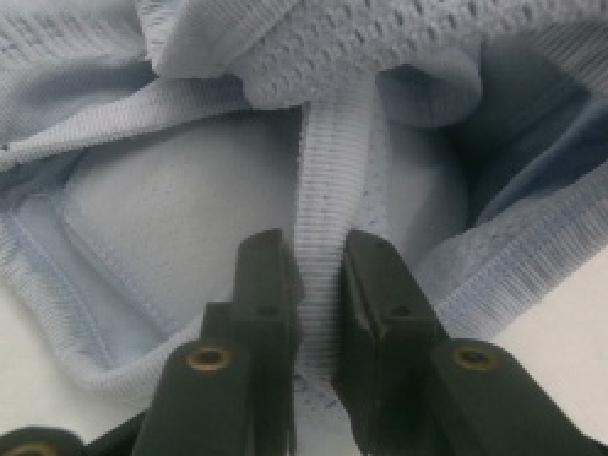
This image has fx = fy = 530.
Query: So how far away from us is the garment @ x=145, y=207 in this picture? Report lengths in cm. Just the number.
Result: 13.3
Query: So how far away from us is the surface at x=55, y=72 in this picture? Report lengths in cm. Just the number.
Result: 13.3
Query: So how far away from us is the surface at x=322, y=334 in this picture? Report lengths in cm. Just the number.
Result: 9.9
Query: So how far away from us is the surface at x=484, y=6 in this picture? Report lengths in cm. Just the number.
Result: 8.2
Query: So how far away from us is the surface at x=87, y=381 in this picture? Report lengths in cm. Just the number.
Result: 11.3
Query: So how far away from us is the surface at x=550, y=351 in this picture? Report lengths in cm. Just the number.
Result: 20.0
